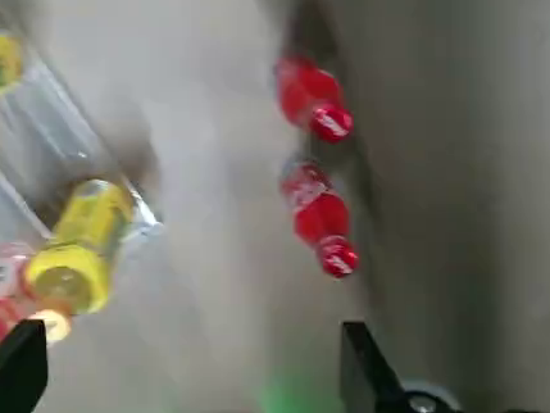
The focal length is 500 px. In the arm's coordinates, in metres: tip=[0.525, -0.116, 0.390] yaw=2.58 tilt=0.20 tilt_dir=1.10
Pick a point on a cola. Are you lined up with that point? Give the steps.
Cola: pixel (314, 96)
Spot straight below the gripper: (213, 97)
Error right in the picture ≈ 0.078 m
Error up in the picture ≈ 0.029 m
Picture right, in the arm's axes = (cos(yaw), sin(yaw)) = (cos(2.58), sin(2.58)) = (-0.846, 0.533)
Picture up, in the arm's axes = (-sin(yaw), cos(yaw)) = (-0.533, -0.846)
Move = error right × picture right + error up × picture up = 0.078 × (-0.846, 0.533) + 0.029 × (-0.533, -0.846) = (-0.081, 0.017) m
Target = tip + move = (0.525, -0.116) + (-0.081, 0.017) = (0.444, -0.099) m
Length of the move = √((-0.081)² + 0.017²) = 0.083 m
Lined up (within 0.02 m)? 0.083 ≥ 0.02, so no
